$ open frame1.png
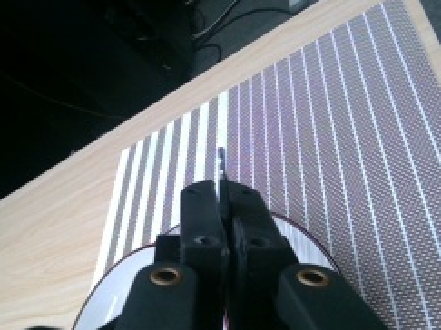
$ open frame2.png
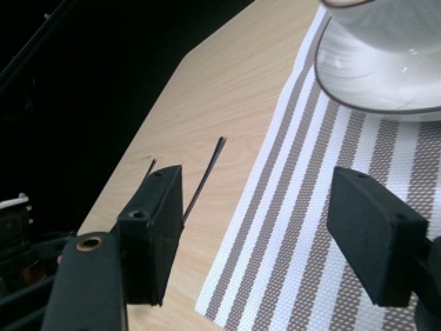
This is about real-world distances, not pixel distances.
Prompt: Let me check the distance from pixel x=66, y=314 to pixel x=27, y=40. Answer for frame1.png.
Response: Approx. 130.5 cm

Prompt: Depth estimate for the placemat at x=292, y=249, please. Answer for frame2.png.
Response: Approx. 17.6 cm

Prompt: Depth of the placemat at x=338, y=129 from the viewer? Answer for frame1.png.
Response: Approx. 27.2 cm

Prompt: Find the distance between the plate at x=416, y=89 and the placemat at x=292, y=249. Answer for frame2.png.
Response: Approx. 11.3 cm

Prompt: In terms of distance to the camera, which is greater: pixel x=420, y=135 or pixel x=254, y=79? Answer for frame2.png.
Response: Pixel x=254, y=79

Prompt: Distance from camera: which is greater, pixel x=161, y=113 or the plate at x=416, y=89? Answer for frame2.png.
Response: Pixel x=161, y=113

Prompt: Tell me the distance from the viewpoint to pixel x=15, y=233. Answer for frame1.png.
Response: Approx. 52.8 cm

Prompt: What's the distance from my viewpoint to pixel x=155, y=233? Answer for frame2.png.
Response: Approx. 7.2 cm

